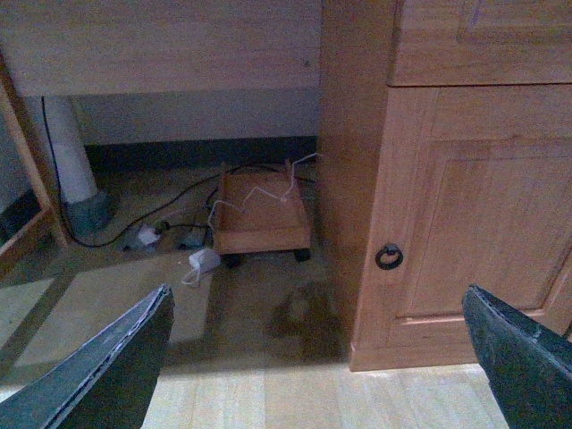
estimated depth of the spot at pixel (265, 368):
70.3 cm
estimated depth of the spot at pixel (382, 152):
43.9 cm
estimated depth of the spot at pixel (59, 187):
108.1 cm
estimated depth of the spot at pixel (150, 387):
8.7 cm
estimated depth of the spot at pixel (131, 355):
7.8 cm
estimated depth of the spot at pixel (446, 52):
38.4 cm
estimated depth of the spot at pixel (384, 29):
40.5 cm
